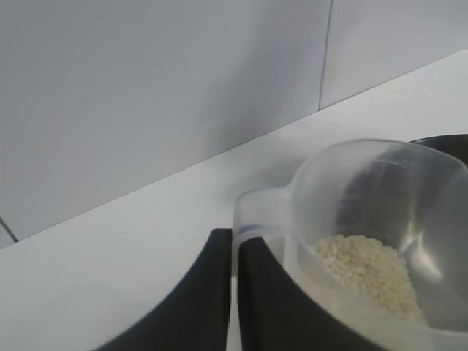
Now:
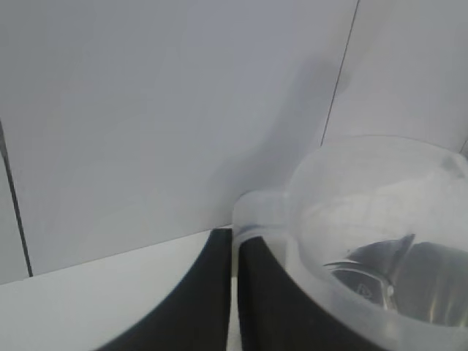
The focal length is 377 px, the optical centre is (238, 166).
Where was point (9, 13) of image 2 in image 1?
out of view
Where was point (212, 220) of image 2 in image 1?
[205, 145]
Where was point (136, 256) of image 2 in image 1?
[125, 200]
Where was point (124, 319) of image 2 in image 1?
[115, 273]
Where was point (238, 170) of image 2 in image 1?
[220, 81]
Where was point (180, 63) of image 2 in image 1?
out of view
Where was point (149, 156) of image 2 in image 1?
[102, 86]
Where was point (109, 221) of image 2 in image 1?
[81, 170]
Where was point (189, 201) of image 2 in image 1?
[170, 129]
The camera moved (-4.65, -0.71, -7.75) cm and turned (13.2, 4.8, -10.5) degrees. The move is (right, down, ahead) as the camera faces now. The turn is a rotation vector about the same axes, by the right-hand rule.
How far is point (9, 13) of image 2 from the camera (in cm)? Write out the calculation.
Match in image 1: out of view, so can't triangulate
Depth by eye ≈ 30.7 cm
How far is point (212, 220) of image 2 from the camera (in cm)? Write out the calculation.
Match in image 1: (205, 145)
Lens distortion: small
Without the rotation = (205, 145) rotated by (-13.2, -4.8, 10.5) degrees = (169, 224)
Disparity in x = 169 − 212 = -43 px
Pixels from centre = 169 − 238 = -69 px
Depth = (focal length × move right − pixels from centre × move ahead) / disparity = (377 × (-4.65) − (-69) × (-7.75)) / (-43) = (-1753.05 − 534.75) / (-43) = -2287.8 / (-43) = 53.2 cm
